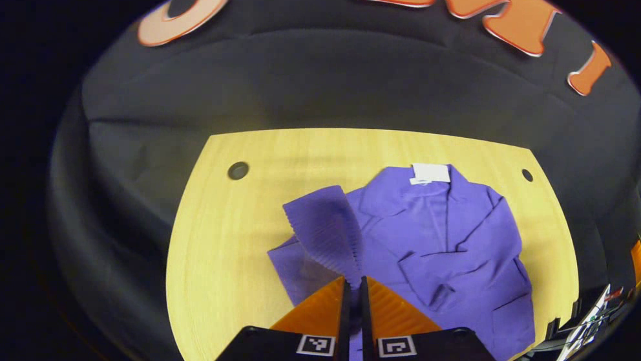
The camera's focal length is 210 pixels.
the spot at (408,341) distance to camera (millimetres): 50
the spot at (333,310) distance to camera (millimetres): 88
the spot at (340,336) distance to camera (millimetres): 64
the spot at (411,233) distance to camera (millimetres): 377
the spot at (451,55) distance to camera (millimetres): 261
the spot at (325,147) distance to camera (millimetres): 530
